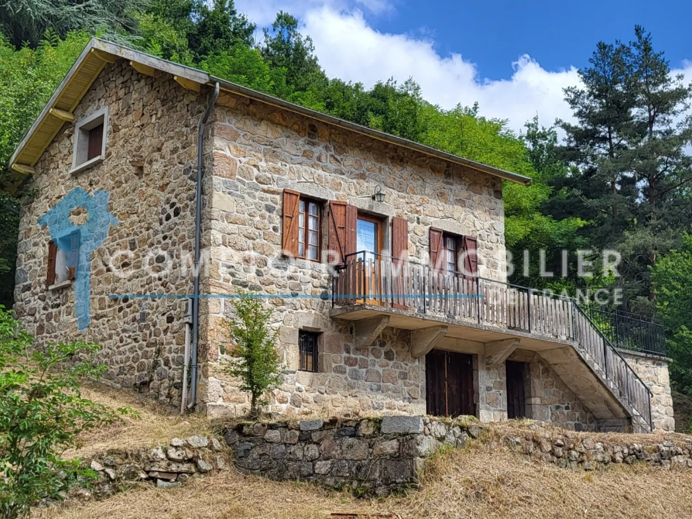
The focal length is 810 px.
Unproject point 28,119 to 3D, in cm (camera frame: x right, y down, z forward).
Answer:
(-774, -341, 1950)

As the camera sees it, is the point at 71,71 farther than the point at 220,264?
Yes

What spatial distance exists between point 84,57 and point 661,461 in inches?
486

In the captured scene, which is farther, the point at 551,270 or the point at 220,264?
the point at 551,270

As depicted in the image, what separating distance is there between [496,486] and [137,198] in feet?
27.5

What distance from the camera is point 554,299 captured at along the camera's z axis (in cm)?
1603

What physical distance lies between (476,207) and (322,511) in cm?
906

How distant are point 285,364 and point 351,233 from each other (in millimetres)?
2784

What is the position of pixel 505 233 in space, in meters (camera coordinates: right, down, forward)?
(5.40, -0.89, 27.36)

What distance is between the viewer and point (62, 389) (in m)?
12.0

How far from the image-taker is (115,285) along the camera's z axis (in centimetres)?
1438

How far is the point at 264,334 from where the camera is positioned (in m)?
11.5

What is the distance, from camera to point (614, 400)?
16499 millimetres

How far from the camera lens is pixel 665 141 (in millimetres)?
27636

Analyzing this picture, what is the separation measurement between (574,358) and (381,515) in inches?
345

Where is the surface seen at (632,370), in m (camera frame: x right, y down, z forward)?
(5.93, 2.30, 16.82)

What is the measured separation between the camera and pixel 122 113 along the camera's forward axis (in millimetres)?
15249

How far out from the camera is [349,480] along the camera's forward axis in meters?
9.78

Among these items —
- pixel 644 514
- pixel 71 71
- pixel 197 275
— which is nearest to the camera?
pixel 644 514

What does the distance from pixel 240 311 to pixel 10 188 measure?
8.85 m

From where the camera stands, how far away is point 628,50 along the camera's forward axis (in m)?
29.5

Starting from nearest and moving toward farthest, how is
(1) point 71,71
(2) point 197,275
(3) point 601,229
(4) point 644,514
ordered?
(4) point 644,514
(2) point 197,275
(1) point 71,71
(3) point 601,229

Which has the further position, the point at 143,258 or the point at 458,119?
the point at 458,119
